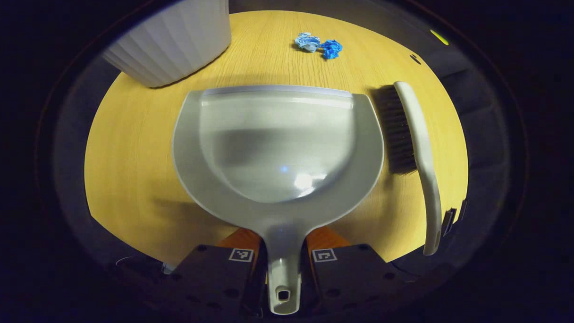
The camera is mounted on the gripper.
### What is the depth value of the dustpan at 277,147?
139 mm.

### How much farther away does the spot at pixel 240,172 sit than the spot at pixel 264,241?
40 mm.

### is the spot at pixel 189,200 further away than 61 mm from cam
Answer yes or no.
Yes.

